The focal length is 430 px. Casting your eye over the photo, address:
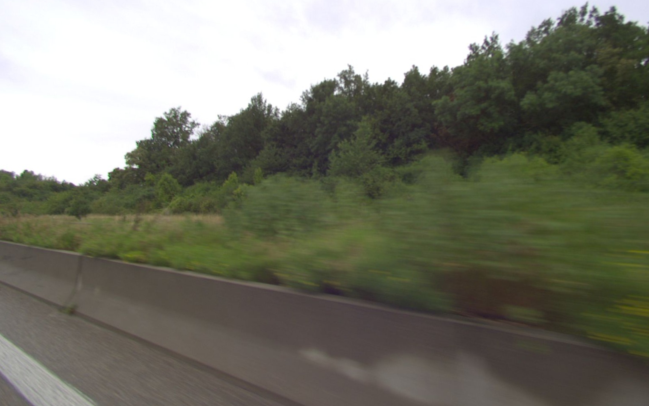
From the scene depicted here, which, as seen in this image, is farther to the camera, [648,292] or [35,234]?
[35,234]

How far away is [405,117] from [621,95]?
19143mm

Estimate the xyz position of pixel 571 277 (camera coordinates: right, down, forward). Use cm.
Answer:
(134, 39, 232)

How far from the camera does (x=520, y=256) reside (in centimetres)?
232

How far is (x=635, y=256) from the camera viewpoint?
6.81ft

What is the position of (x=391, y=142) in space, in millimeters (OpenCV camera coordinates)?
(8536, -7552, 54416)

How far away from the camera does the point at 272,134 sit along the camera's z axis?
59892 mm

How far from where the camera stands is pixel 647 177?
23337 millimetres

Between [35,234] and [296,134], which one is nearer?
[35,234]

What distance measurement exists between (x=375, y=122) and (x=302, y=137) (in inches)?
492

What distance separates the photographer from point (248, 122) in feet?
215

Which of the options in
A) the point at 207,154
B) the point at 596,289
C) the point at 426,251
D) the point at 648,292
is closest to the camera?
the point at 648,292

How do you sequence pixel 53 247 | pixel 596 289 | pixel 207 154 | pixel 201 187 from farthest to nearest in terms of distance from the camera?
pixel 207 154 → pixel 201 187 → pixel 53 247 → pixel 596 289

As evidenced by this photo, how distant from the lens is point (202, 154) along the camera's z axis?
7204cm

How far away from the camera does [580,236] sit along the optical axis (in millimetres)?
2306

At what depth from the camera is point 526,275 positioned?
243 cm

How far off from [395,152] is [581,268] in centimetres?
4459

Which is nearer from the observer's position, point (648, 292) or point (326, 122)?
point (648, 292)

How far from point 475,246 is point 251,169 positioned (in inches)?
2194

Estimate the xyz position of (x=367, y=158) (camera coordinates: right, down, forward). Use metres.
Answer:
(4.15, -4.19, 40.87)

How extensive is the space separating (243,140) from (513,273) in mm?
66002

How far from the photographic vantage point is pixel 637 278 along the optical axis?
208 centimetres

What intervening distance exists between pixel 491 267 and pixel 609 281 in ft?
1.93
